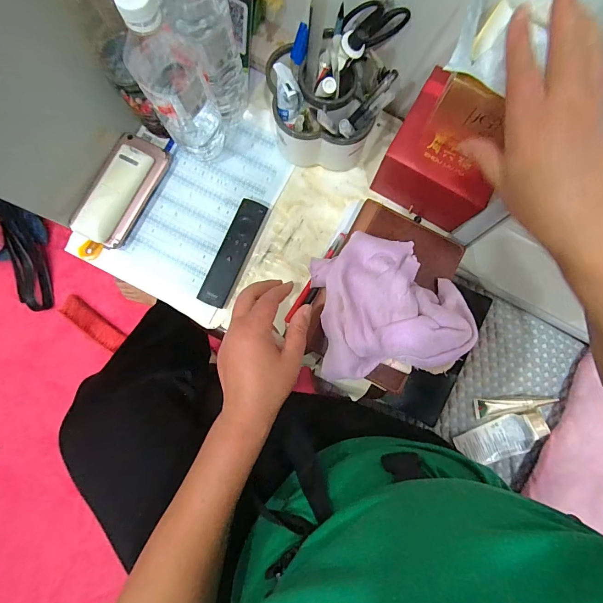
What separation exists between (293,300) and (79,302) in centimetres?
88.1

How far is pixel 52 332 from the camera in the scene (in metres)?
1.09

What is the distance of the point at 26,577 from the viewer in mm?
1071

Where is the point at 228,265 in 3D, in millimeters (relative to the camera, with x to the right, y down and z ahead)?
(-97, -51, 468)

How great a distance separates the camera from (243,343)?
0.33 meters

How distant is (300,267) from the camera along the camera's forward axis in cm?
48.0

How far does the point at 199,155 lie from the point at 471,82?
35.7cm

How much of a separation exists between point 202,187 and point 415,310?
0.34 meters

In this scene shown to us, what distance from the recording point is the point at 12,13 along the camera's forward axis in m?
0.37

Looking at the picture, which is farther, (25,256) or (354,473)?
(25,256)

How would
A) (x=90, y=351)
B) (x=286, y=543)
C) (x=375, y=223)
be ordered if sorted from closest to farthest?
(x=286, y=543)
(x=375, y=223)
(x=90, y=351)

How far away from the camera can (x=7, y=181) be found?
385 millimetres

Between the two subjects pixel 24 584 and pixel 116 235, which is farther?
pixel 24 584

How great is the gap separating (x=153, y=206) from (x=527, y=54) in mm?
452

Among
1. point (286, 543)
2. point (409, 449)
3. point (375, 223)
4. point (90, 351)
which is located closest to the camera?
point (286, 543)

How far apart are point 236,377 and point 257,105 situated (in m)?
0.41

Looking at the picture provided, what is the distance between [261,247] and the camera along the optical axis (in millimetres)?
480

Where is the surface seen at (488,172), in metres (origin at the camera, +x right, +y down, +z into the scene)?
(0.154, -0.106, 0.268)

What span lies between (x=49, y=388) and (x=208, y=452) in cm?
97.8

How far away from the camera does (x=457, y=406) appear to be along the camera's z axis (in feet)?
1.83

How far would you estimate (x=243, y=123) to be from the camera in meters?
0.50

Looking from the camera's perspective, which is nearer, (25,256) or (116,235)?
(116,235)

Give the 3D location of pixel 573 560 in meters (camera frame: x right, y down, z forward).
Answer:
(0.141, 0.133, 0.177)
